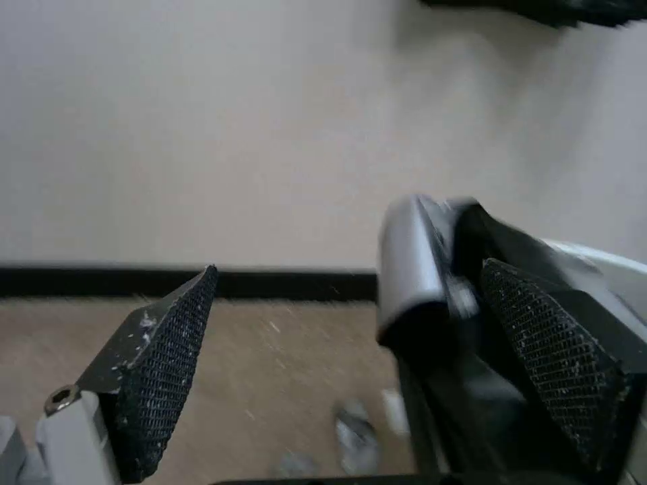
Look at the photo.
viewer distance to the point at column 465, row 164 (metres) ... 0.54
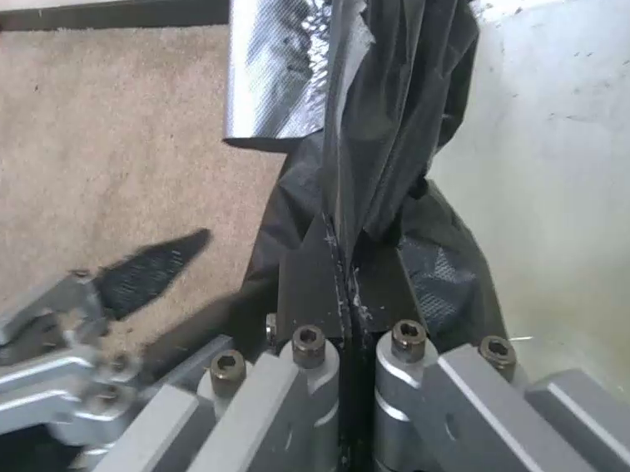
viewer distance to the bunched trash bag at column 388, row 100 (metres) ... 0.12
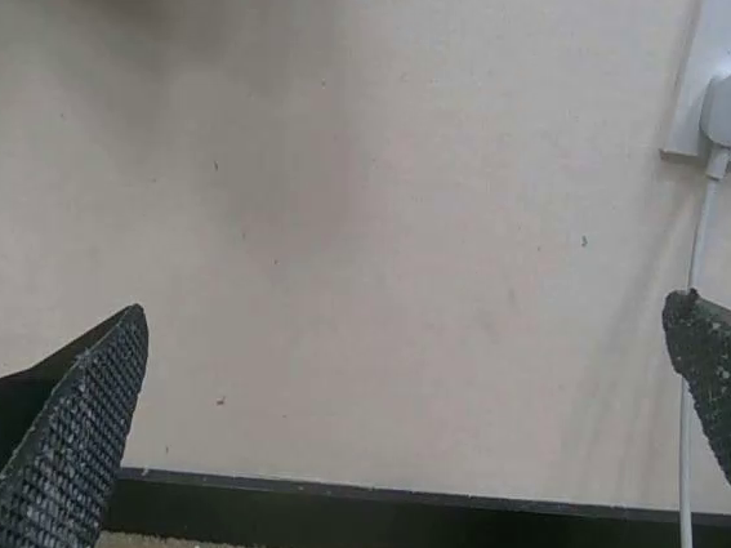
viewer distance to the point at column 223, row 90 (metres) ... 0.43
